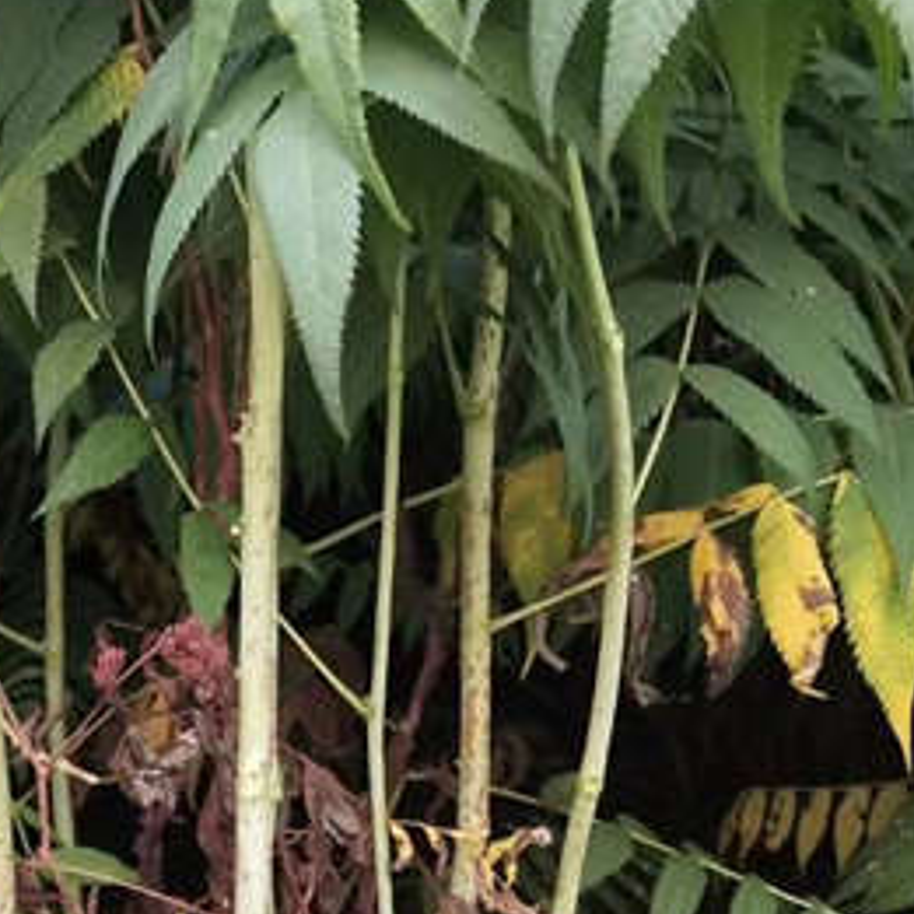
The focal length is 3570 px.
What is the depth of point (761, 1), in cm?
105.9
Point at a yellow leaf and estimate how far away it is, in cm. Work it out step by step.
Location: (880, 607)
Edges: (849, 474), (912, 765)
Size in the image = √((912 − 849)² + (765 − 474)²) = 298 px
Real size ≈ 11.3 cm
Depth = focal length × real size / size in the image = 3570 × 11.3 / 298 = 135.4 cm
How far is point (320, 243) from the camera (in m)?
1.026
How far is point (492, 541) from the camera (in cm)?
142.1
